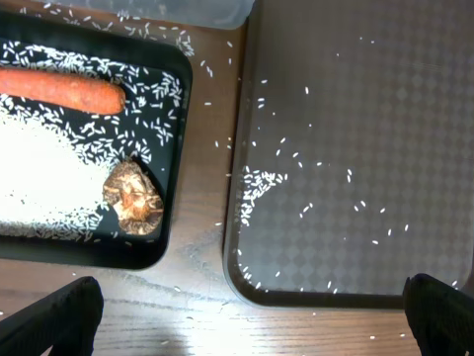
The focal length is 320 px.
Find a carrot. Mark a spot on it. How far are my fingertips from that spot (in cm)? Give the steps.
Where the fingertips would meet: pixel (250, 292), depth ~ 9.5 cm
Carrot: pixel (90, 95), depth ~ 26.1 cm
Ahead = object depth - fingertip depth = 26.1 - 9.5 = 16.6 cm
Right of the fingertips ~ -13.3 cm
Down from the fingertips ~ -10.2 cm
Total distance = sqrt(ahead**2 + right**2 + down**2) = sqrt(16.6**2 + (-13.3)**2 + (-10.2)**2) = 23.6 cm
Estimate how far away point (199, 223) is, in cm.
30.7
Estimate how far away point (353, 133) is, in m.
0.334
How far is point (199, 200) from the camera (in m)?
0.307
